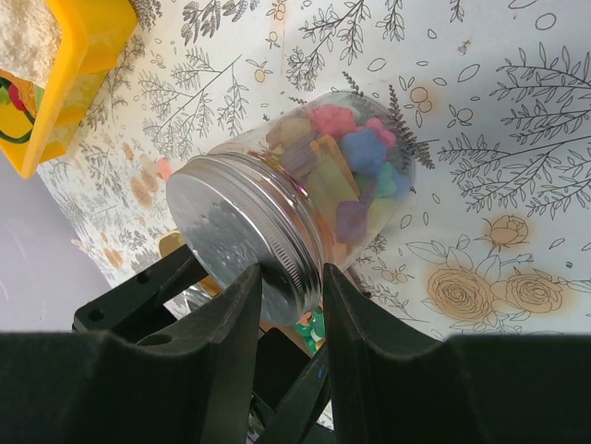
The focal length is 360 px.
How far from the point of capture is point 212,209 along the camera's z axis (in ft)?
0.458

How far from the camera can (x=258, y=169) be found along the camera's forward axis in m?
0.133

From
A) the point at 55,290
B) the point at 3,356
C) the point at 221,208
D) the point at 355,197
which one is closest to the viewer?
the point at 3,356

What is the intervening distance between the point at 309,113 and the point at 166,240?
0.243 meters

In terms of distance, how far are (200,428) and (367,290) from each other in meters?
0.224

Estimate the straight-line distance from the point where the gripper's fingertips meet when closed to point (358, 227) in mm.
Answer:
35

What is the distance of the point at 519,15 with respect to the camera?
0.462 ft

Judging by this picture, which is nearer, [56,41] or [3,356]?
[3,356]

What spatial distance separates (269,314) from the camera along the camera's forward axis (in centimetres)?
16.7

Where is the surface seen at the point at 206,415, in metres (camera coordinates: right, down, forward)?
(-0.016, 0.033, 0.063)

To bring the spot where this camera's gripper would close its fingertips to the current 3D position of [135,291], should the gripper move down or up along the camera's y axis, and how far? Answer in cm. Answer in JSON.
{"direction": "down", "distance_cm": 1.9}

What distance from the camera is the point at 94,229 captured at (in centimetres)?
62.7

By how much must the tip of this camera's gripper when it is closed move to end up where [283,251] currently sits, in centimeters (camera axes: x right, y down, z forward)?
(-0.3, -1.0, -2.1)

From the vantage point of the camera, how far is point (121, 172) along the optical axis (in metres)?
0.440

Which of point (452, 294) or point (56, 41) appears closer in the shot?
point (452, 294)

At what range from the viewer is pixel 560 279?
7.18 inches

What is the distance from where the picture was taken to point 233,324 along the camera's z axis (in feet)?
0.280

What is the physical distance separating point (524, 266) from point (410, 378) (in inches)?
7.14

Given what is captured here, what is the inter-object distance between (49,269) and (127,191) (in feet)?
1.315

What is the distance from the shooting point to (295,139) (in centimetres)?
15.0

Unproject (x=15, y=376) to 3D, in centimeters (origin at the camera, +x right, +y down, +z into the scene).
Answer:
(-2.5, 1.4, 3.2)

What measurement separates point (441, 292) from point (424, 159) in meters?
0.091

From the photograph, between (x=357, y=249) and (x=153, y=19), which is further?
(x=153, y=19)

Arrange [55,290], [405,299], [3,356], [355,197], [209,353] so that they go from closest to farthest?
[3,356] < [209,353] < [355,197] < [405,299] < [55,290]

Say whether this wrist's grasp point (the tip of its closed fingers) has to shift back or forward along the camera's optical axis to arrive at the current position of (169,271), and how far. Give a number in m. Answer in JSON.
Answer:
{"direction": "forward", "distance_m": 0.068}

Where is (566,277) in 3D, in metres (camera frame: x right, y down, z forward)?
(0.136, 0.026, 0.180)
